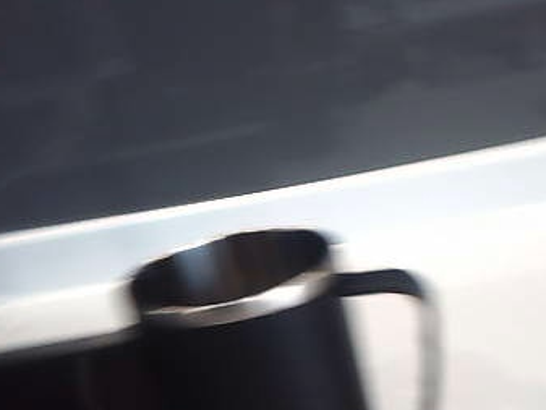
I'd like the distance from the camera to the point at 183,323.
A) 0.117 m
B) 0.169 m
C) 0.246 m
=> C
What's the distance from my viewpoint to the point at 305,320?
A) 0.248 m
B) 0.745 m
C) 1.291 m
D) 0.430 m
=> A
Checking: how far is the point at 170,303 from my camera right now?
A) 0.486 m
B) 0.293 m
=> B
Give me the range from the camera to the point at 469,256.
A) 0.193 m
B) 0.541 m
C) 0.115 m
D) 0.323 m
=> B
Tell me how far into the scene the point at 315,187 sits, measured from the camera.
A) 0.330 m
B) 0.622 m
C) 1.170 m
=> B
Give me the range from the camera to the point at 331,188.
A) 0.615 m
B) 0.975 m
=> A
